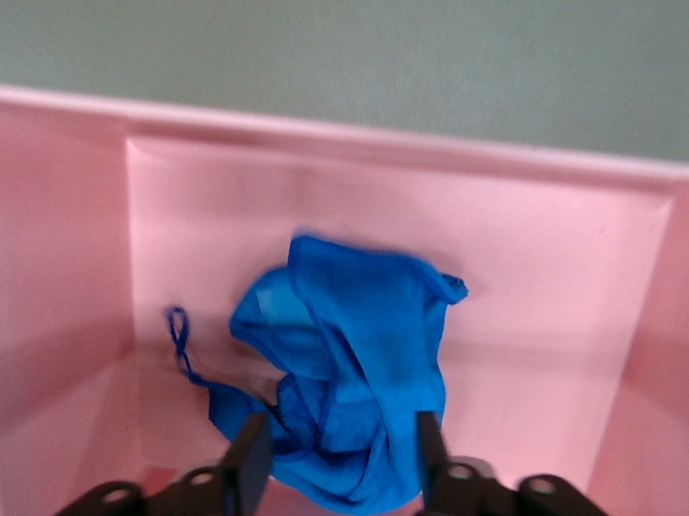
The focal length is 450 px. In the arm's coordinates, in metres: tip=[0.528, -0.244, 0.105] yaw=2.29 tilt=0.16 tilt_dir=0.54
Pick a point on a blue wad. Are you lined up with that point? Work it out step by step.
Blue wad: at (346, 373)
Going straight down, the gripper lands at: (352, 352)
Gap right in the image ≈ -0.005 m
Gap up in the image ≈ -0.017 m
Image right, in the arm's axes = (cos(yaw), sin(yaw)) = (cos(2.29), sin(2.29)) = (-0.659, 0.752)
Image up, in the arm's axes = (-sin(yaw), cos(yaw)) = (-0.752, -0.659)
Move = gap right × image right + gap up × image up = -0.005 × (-0.659, 0.752) + (-0.017) × (-0.752, -0.659) = (0.016, 0.007) m
Target = tip + move = (0.528, -0.244) + (0.016, 0.007) = (0.544, -0.237) m
Distance to move = √(0.016² + 0.007²) = 0.017 m
Lined up (within 0.02 m)? 0.017 < 0.02, so yes
